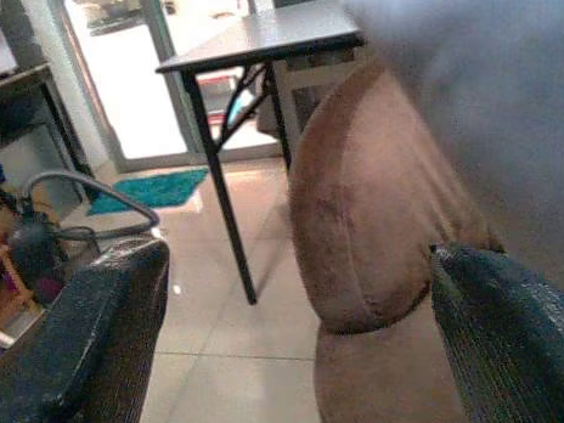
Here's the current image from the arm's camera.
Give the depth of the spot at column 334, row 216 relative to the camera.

0.629m

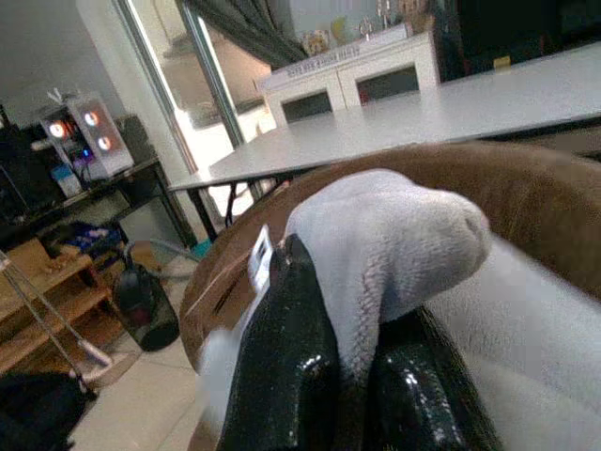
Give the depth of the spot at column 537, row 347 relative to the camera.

0.100m

